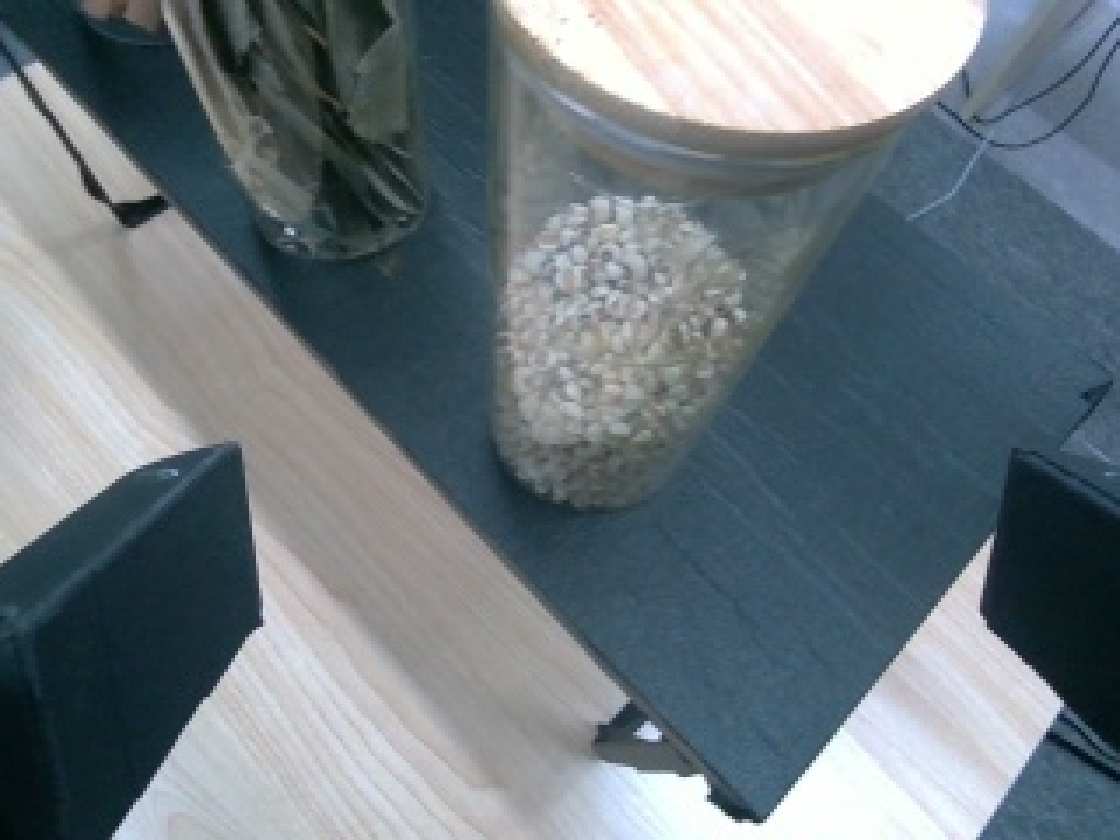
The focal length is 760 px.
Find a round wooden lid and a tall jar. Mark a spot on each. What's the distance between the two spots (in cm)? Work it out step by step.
Round wooden lid: at (740, 78), depth ≈ 10.1 cm
Tall jar: at (701, 117), depth ≈ 9.8 cm
Offset across the image ≈ 0.8 cm
Depth offset = 10.1 - 9.8 = 0.3 cm
Distance = √(offset across the image² + depth offset²) = √(0.8² + 0.3²) = 0.9 cm
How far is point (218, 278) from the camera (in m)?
0.511
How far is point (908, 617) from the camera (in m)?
0.231
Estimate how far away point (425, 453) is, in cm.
24.2
